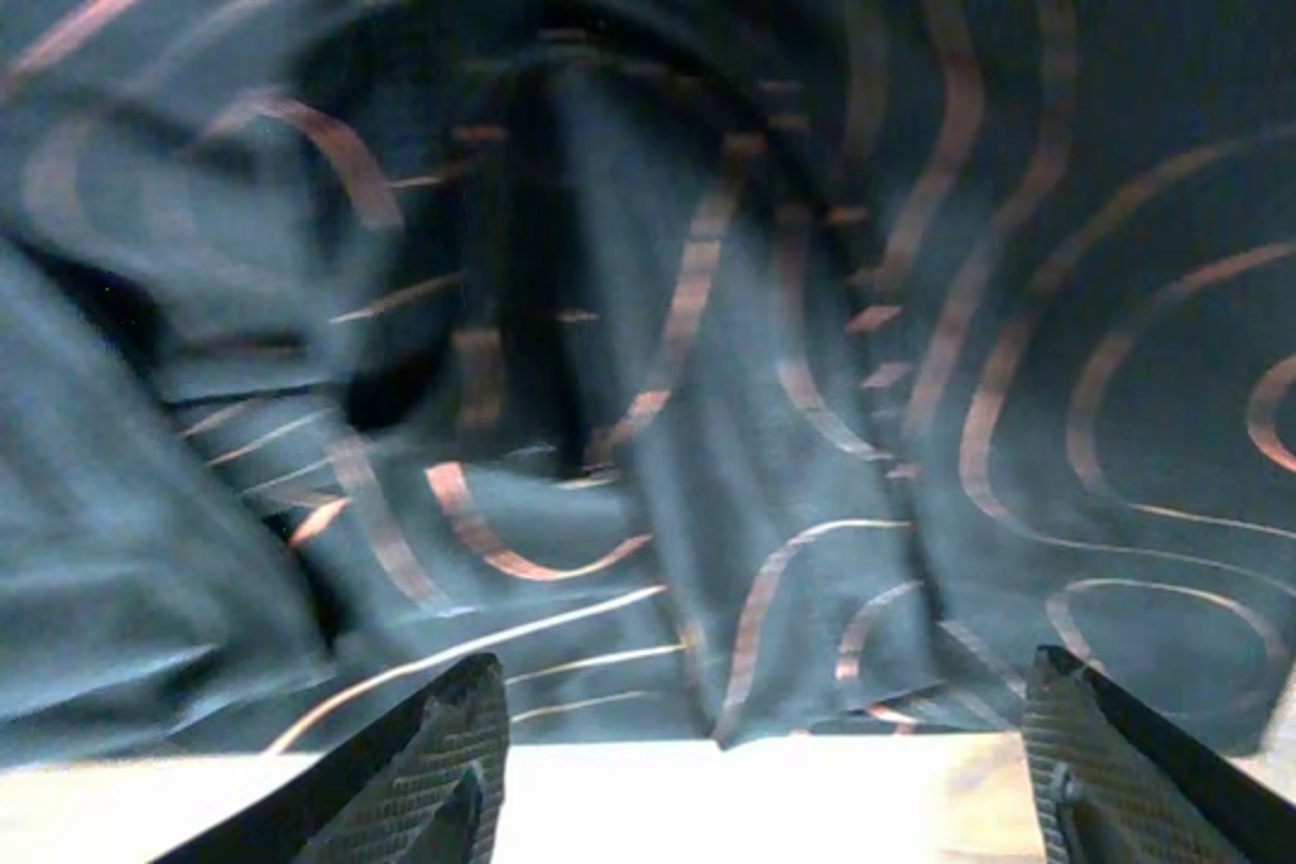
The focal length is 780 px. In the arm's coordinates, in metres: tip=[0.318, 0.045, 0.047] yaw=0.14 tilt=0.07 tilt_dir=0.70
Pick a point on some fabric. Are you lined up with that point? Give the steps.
Fabric: at (754, 358)
Going straight down, the gripper lands at: (744, 490)
Offset right in the picture ≈ 0.002 m
Offset up in the picture ≈ 0.027 m
Picture right, in the arm's axes = (cos(yaw), sin(yaw)) = (cos(0.14), sin(0.14)) = (0.990, 0.140)
Picture up, in the arm's axes = (-sin(yaw), cos(yaw)) = (-0.140, 0.990)
Move = offset right × picture right + offset up × picture up = 0.002 × (0.990, 0.140) + 0.027 × (-0.140, 0.990) = (-0.002, 0.027) m
Goal = tip + move = (0.318, 0.045) + (-0.002, 0.027) = (0.316, 0.072) m
Length of the move = √((-0.002)² + 0.027²) = 0.027 m
Lined up (within 0.02 m)? 0.027 ≥ 0.02, so no
